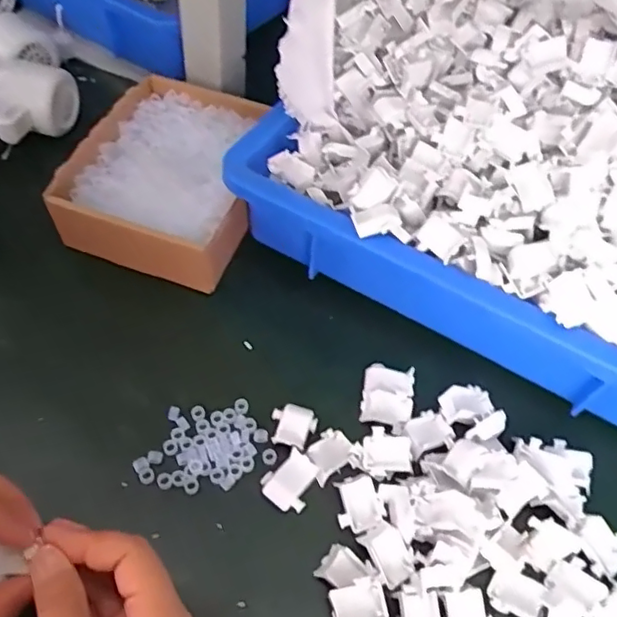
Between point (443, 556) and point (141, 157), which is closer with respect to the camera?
point (443, 556)

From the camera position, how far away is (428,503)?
1.185 ft

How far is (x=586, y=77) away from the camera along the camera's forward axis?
15.99 inches

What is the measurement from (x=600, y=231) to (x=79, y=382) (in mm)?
369

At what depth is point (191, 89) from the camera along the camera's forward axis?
0.51 m

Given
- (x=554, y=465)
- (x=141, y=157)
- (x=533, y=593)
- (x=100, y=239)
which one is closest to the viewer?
(x=533, y=593)

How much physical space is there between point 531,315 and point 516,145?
0.12 metres

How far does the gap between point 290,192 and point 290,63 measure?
3.82 inches

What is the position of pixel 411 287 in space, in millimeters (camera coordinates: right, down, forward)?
(71, -14, 411)

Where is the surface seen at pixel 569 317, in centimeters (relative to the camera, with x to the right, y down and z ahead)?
(16.3, 0.6, 37.4)

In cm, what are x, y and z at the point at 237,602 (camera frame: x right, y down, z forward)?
(-4.0, 16.6, 33.6)

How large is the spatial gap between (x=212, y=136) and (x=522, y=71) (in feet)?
0.82

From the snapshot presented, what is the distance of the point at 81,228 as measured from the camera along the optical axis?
441 millimetres

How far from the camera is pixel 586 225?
1.274 feet

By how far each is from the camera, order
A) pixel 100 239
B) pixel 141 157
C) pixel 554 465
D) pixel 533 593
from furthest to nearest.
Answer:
pixel 141 157
pixel 100 239
pixel 554 465
pixel 533 593

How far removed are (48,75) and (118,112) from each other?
7.8 cm

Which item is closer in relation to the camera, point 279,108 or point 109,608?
point 109,608

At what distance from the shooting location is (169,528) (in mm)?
357

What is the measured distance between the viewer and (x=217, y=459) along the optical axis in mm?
379

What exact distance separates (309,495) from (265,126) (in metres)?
0.26

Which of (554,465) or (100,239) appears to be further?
(100,239)

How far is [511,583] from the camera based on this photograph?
34.5 cm

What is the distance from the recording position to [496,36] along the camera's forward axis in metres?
0.41
